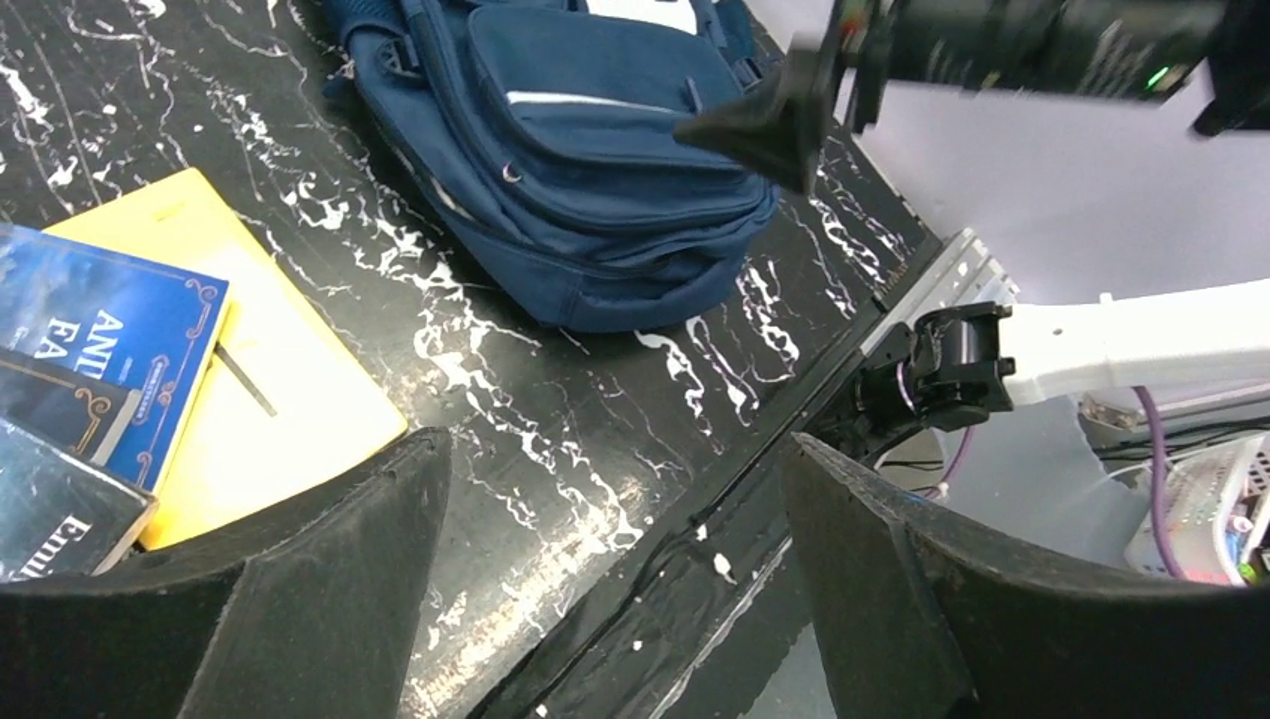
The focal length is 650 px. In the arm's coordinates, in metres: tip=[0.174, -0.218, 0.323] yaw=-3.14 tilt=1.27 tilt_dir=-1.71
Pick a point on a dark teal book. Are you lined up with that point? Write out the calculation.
Dark teal book: pixel (72, 408)
Where the gripper would land if lowered vertically: (414, 548)
Offset right in the image: about -0.181 m
Offset up in the image: about 0.057 m
Image right, in the arm's axes = (cos(yaw), sin(yaw)) = (cos(-3.14), sin(-3.14)) = (-1.000, -0.002)
Image up, in the arm's axes = (-sin(yaw), cos(yaw)) = (0.002, -1.000)
Move = offset right * image right + offset up * image up = -0.181 * (-1.000, -0.002) + 0.057 * (0.002, -1.000) = (0.181, -0.057) m
Goal = tip + move = (0.174, -0.218) + (0.181, -0.057) = (0.355, -0.275) m
Distance to move = sqrt(0.181^2 + (-0.057)^2) = 0.190 m
Lined up (within 0.02 m)? 0.190 >= 0.02, so no
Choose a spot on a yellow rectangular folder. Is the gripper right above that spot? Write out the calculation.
Yellow rectangular folder: pixel (292, 415)
Where the gripper would land if lowered vertically: (414, 548)
Offset right in the image: about -0.082 m
Offset up in the image: about 0.073 m
Image right, in the arm's axes = (cos(yaw), sin(yaw)) = (cos(-3.14), sin(-3.14)) = (-1.000, -0.002)
Image up, in the arm's axes = (-sin(yaw), cos(yaw)) = (0.002, -1.000)
Move = offset right * image right + offset up * image up = -0.082 * (-1.000, -0.002) + 0.073 * (0.002, -1.000) = (0.082, -0.073) m
Goal = tip + move = (0.174, -0.218) + (0.082, -0.073) = (0.256, -0.291) m
Distance to move = sqrt(0.082^2 + (-0.073)^2) = 0.110 m
Lined up (within 0.02 m)? 0.110 >= 0.02, so no
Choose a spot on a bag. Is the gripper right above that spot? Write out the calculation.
Bag: pixel (526, 93)
Where the gripper would land if lowered vertically: (414, 548)
Offset right in the image: about 0.025 m
Offset up in the image: about 0.292 m
Image right, in the arm's axes = (cos(yaw), sin(yaw)) = (cos(-3.14), sin(-3.14)) = (-1.000, -0.002)
Image up, in the arm's axes = (-sin(yaw), cos(yaw)) = (0.002, -1.000)
Move = offset right * image right + offset up * image up = 0.025 * (-1.000, -0.002) + 0.292 * (0.002, -1.000) = (-0.024, -0.292) m
Goal = tip + move = (0.174, -0.218) + (-0.024, -0.292) = (0.150, -0.510) m
Distance to move = sqrt((-0.024)^2 + (-0.292)^2) = 0.293 m
Lined up (within 0.02 m)? 0.293 >= 0.02, so no
